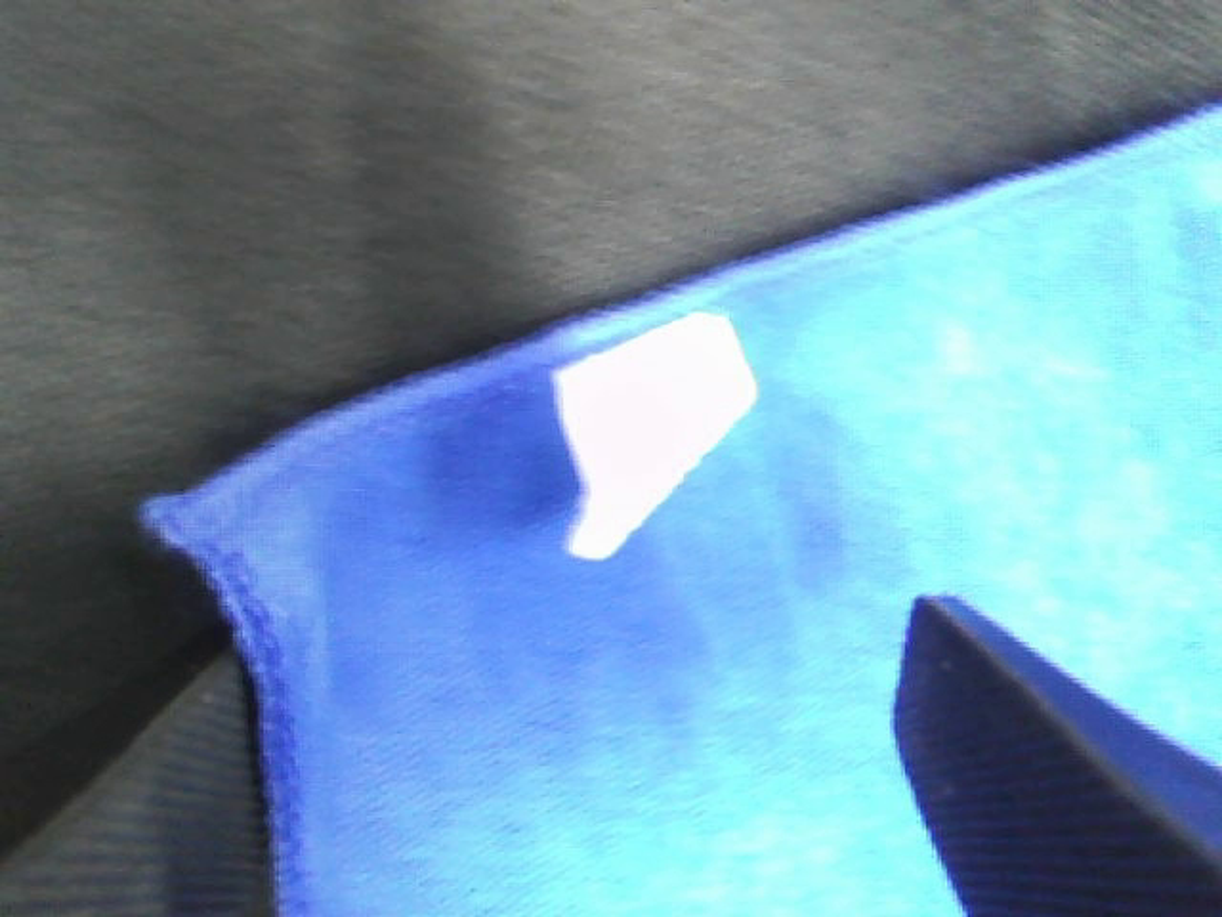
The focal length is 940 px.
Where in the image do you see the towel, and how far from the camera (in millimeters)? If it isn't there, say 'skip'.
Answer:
(955, 383), 151 millimetres
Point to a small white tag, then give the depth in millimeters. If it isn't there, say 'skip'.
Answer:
(650, 430), 135 millimetres
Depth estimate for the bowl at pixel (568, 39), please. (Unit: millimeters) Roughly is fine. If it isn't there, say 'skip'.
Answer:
skip
